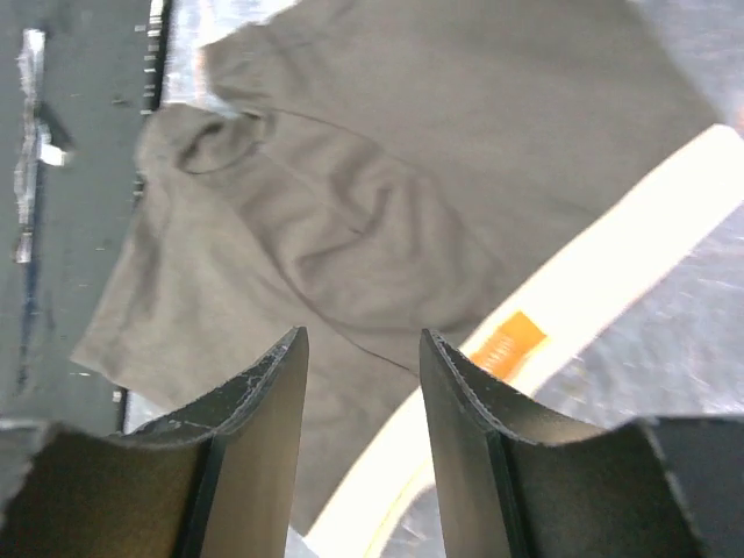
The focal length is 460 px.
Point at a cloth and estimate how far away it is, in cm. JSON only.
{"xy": [416, 150], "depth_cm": 23.8}
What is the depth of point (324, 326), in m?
0.256
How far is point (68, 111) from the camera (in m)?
0.248
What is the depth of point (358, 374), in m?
0.259
